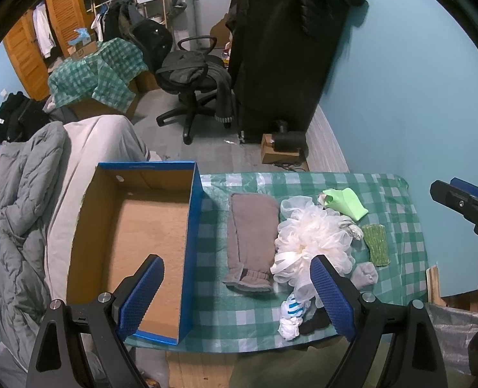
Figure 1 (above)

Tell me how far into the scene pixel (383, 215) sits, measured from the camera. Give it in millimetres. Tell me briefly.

The camera sees pixel (383, 215) at a depth of 422 millimetres.

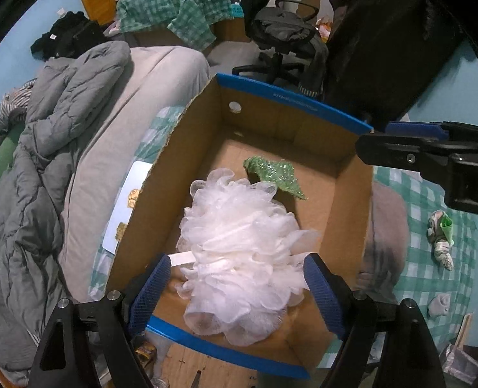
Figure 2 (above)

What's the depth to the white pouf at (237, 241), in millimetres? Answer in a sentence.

The estimated depth of the white pouf at (237, 241) from the camera is 159 millimetres.

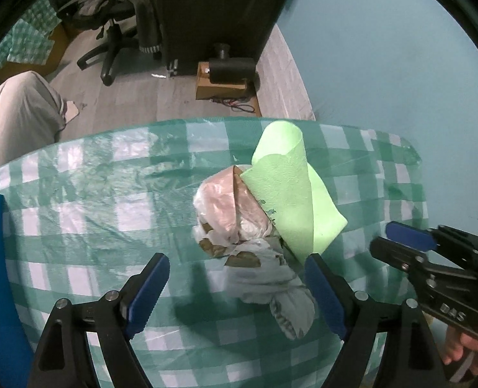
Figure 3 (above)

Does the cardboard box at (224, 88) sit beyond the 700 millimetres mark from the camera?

yes

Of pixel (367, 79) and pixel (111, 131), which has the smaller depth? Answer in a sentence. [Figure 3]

Of the two, pixel (367, 79) and pixel (111, 131), the one nearest the camera is pixel (111, 131).

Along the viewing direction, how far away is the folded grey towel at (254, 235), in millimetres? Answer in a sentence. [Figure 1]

Relative to the camera, the folded grey towel at (254, 235) sits at a depth of 359 millimetres.

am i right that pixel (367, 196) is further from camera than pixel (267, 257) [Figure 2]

yes

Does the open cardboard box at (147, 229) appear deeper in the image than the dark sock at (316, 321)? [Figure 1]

yes

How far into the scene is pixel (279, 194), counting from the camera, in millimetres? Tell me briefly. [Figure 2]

The depth of pixel (279, 194) is 290 millimetres.

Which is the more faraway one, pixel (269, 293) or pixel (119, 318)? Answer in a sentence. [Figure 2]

Of the pair pixel (269, 293) and pixel (119, 318), the one farther out is pixel (269, 293).

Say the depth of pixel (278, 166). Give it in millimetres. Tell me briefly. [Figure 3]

Pixel (278, 166) has a depth from the camera of 112 millimetres.

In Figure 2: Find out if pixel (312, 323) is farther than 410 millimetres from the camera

no

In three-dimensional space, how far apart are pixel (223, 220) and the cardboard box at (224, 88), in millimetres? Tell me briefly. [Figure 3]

Straight-line distance, pixel (223, 220) to the cardboard box at (224, 88): 897 millimetres.

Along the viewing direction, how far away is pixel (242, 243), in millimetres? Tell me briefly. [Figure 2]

The distance from the camera to pixel (242, 243) is 159 millimetres.

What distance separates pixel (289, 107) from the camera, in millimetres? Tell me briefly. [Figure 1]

From the lens, pixel (289, 107) is about 1074 millimetres away.

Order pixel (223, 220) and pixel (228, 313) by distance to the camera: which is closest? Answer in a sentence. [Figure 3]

Looking at pixel (223, 220) and pixel (228, 313), what sits nearer the lens is pixel (223, 220).

